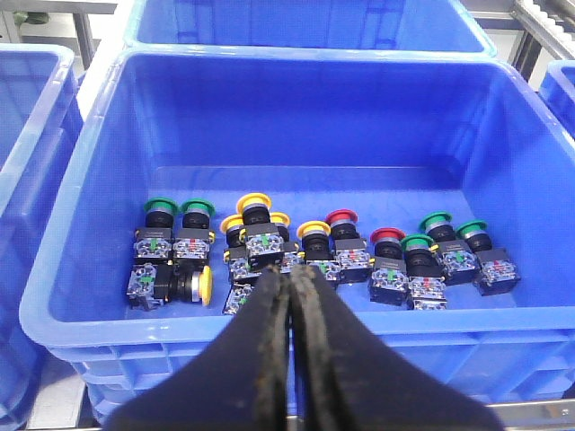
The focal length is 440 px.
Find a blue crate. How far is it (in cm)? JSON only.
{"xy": [334, 24], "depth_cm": 77.5}
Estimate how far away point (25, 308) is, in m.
0.25
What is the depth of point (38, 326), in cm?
24.6
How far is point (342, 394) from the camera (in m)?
0.06
